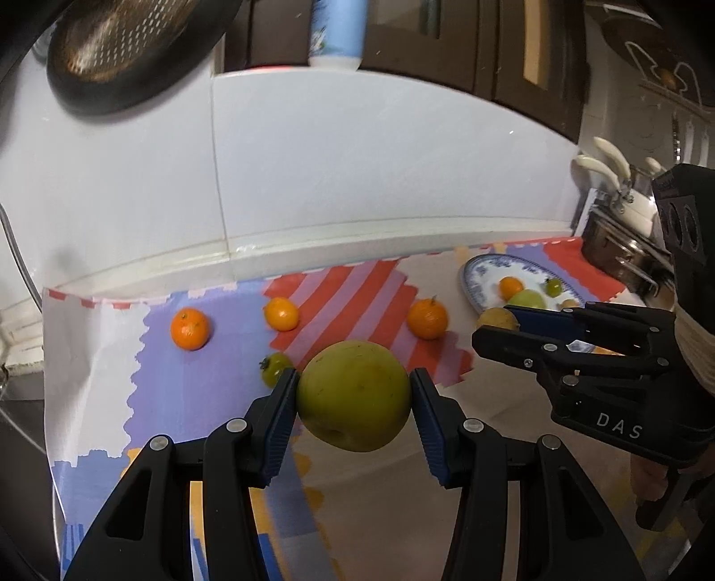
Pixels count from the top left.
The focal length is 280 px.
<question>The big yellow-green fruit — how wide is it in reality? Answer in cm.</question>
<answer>4.3 centimeters</answer>
